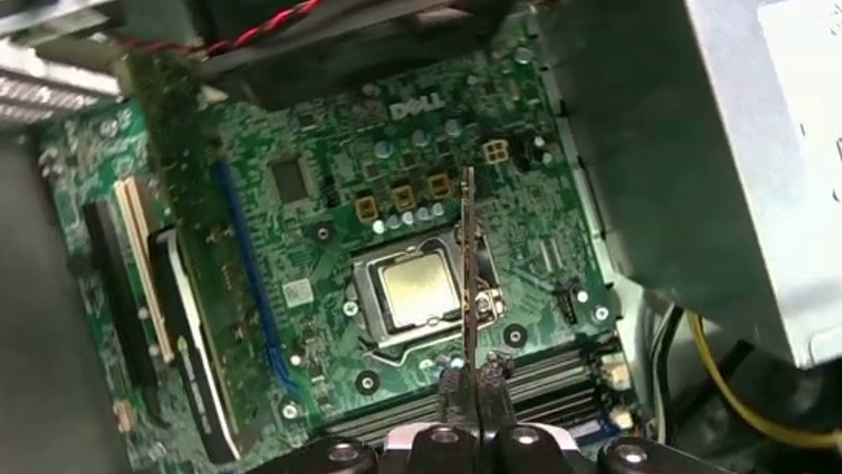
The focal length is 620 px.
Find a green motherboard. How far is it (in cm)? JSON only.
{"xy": [314, 211], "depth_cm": 29.8}
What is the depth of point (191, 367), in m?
0.225
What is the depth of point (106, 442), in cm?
28.2
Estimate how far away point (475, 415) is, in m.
0.127
